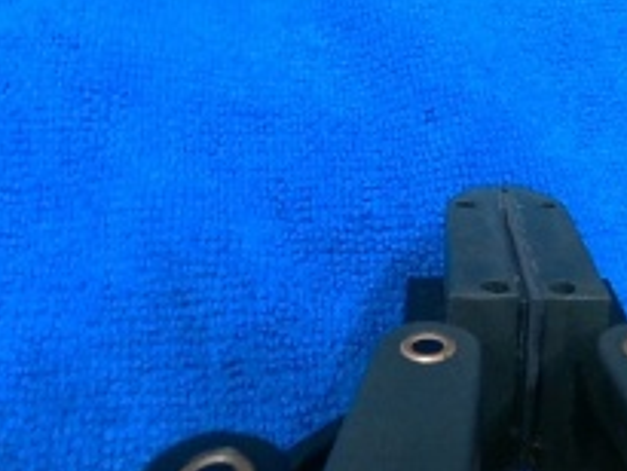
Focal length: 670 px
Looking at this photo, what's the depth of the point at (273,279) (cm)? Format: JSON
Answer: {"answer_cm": 10.7}
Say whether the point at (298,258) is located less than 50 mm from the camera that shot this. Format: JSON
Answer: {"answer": false}
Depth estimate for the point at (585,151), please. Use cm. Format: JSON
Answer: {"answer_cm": 12.1}
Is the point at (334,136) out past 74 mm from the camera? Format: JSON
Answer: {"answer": true}
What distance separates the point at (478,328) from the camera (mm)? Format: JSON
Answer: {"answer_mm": 74}
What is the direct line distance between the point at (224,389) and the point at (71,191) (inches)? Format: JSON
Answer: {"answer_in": 1.7}
